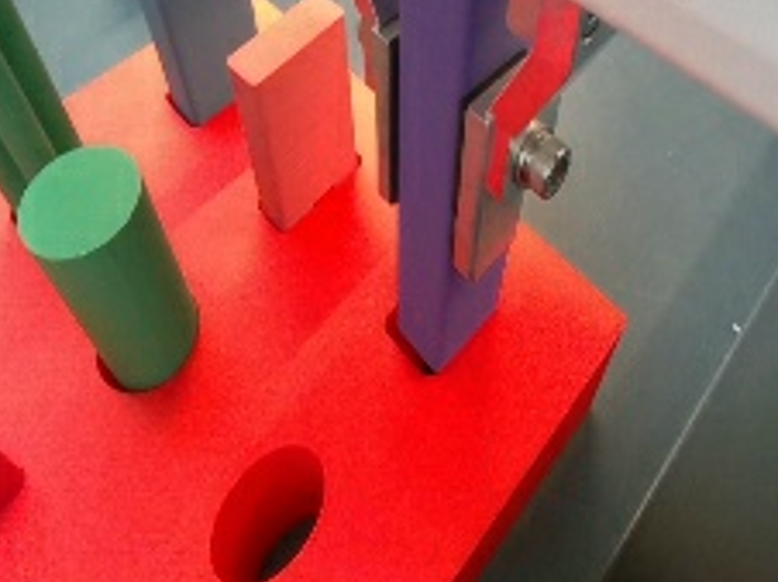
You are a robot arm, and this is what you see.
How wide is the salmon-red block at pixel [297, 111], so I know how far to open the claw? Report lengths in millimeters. Around 40 mm, I'd say.
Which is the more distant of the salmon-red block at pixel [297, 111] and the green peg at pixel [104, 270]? The salmon-red block is the more distant one.
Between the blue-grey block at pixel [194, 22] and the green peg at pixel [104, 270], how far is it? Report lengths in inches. approx 4.0 in
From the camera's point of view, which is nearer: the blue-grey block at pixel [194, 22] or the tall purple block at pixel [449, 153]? The tall purple block is nearer the lens.
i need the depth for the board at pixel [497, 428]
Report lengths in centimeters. It's about 17.1 cm away.
